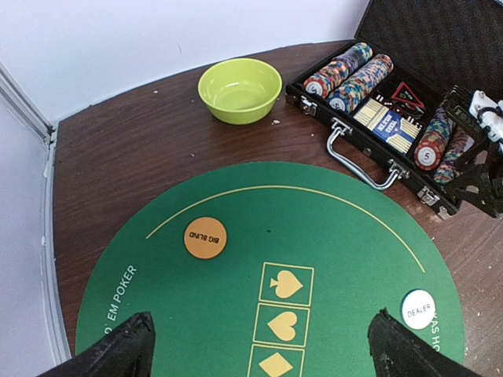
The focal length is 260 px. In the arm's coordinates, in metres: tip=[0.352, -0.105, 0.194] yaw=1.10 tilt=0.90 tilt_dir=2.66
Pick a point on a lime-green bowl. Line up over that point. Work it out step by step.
Lime-green bowl: pixel (240, 89)
Spot straight below the gripper: (262, 324)
Gap right in the picture ≈ -0.033 m
Gap up in the picture ≈ 0.322 m
Picture right, in the arm's axes = (cos(yaw), sin(yaw)) = (cos(1.10), sin(1.10)) = (0.454, 0.891)
Picture up, in the arm's axes = (-sin(yaw), cos(yaw)) = (-0.891, 0.454)
Move = gap right · picture right + gap up · picture up = -0.033 · (0.454, 0.891) + 0.322 · (-0.891, 0.454) = (-0.302, 0.117) m
Target = tip + move = (0.352, -0.105) + (-0.302, 0.117) = (0.050, 0.012) m
Length of the move = √((-0.302)² + 0.117²) = 0.324 m
Lined up before the move (within 0.02 m)? 0.324 ≥ 0.02, so no
